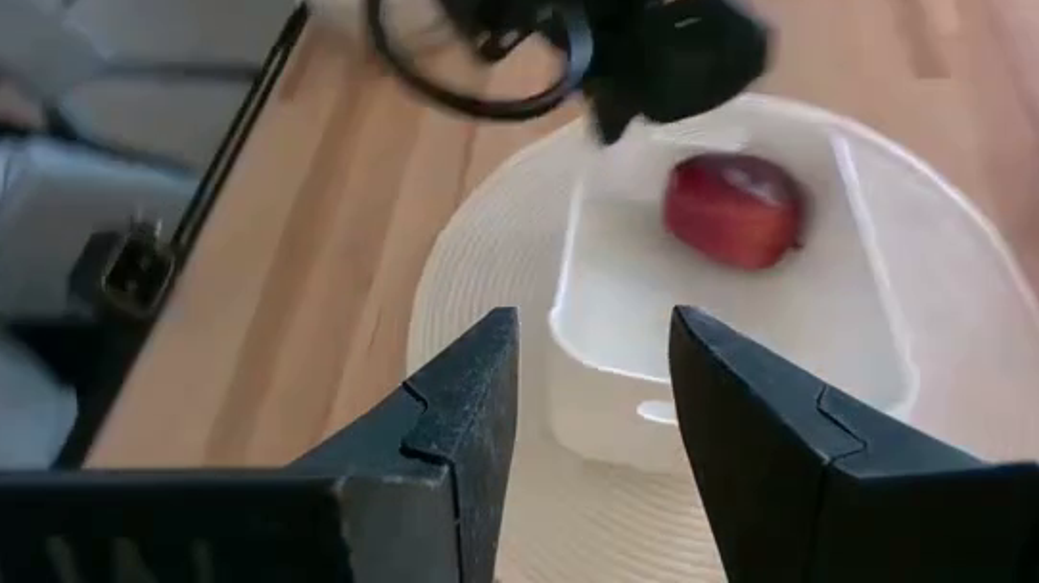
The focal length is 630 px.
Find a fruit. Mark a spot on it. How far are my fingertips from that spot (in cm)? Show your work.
Where the fingertips would meet: at (607, 343), depth ≈ 10.9 cm
Fruit: at (733, 196), depth ≈ 33.9 cm
Forward = object depth - fingertip depth = 33.9 - 10.9 = 23.0 cm
Right of the fingertips ≈ 9.0 cm
Down from the fingertips ≈ -4.0 cm
Total distance = √(forward² + right² + down²) = √(23.0² + 9.0² + (-4.0)²) = 25.0 cm
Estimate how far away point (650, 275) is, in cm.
38.9
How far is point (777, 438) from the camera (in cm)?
6.7
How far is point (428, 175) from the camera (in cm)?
45.6
